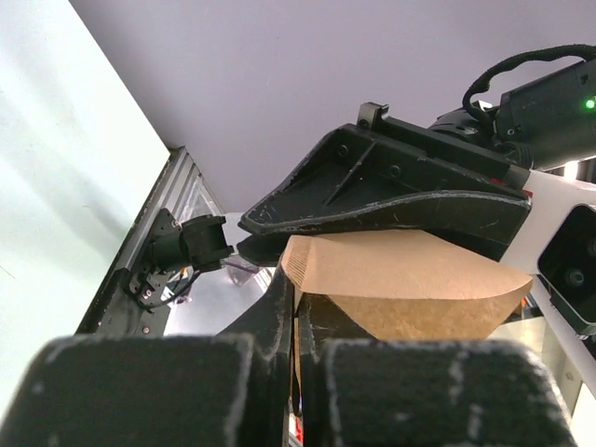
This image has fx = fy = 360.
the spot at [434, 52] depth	721 mm
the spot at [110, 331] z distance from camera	488 mm
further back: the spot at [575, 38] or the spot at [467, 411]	the spot at [575, 38]
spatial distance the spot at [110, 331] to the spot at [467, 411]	547 mm
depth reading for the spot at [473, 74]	750 mm
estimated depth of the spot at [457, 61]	734 mm
